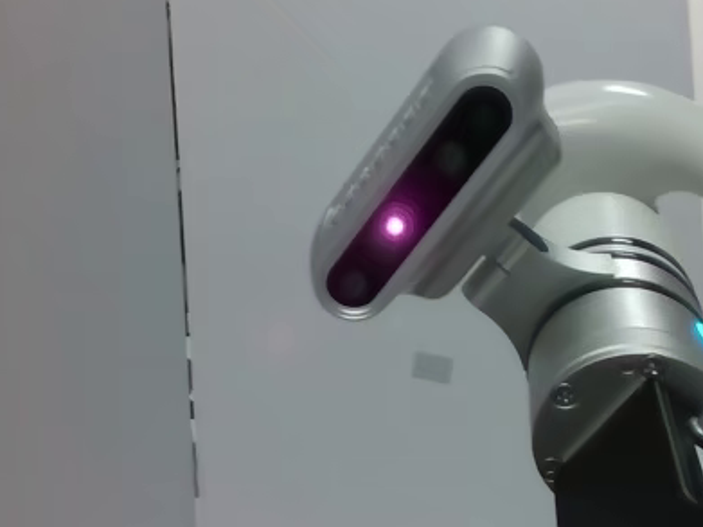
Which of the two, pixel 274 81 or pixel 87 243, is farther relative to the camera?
pixel 274 81

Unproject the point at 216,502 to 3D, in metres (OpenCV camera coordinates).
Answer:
(-0.108, 0.192, 0.871)

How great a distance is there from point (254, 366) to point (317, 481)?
103 millimetres

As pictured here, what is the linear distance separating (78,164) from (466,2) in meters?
0.315

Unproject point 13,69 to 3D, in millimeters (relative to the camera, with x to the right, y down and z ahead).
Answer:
(-204, -117, 666)

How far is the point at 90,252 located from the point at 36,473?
158mm

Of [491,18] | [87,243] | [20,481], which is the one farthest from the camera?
[491,18]

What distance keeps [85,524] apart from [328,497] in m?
0.211

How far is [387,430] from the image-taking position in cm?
84.0

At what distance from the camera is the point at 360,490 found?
0.843 metres

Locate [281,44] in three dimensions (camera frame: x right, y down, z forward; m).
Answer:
(-0.055, -0.173, 0.867)

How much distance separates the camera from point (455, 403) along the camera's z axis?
2.716 feet

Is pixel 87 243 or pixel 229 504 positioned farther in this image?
pixel 229 504

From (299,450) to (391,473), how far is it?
75 millimetres

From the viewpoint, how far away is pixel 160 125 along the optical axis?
862 millimetres

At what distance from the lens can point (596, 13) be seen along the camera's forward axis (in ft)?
2.648

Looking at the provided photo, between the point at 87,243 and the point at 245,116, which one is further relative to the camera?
the point at 245,116

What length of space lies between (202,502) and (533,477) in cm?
26.4

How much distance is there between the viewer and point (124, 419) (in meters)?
0.768

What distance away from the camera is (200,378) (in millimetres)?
877

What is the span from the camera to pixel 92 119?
2.475 ft

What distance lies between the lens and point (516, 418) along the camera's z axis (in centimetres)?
81.7

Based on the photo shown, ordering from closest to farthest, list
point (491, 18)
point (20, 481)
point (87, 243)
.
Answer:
point (20, 481)
point (87, 243)
point (491, 18)
